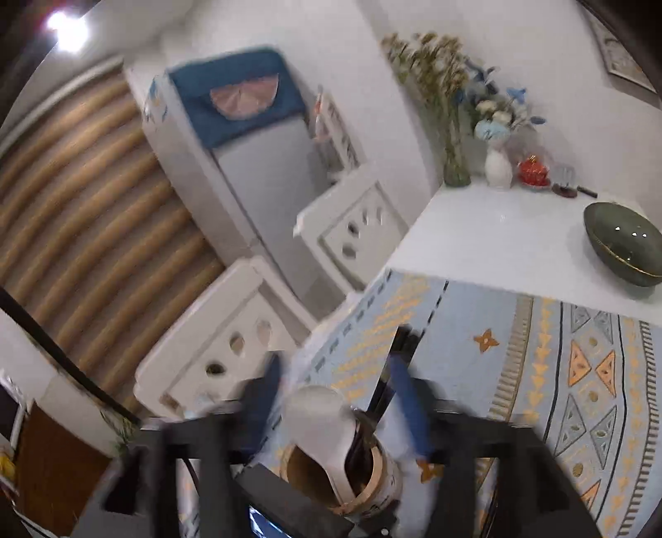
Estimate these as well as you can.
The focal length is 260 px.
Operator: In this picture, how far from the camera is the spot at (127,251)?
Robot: 105.2 cm
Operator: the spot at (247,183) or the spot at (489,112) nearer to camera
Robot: the spot at (489,112)
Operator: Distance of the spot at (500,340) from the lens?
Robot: 32.1 cm
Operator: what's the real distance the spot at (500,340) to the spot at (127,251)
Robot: 158.9 cm
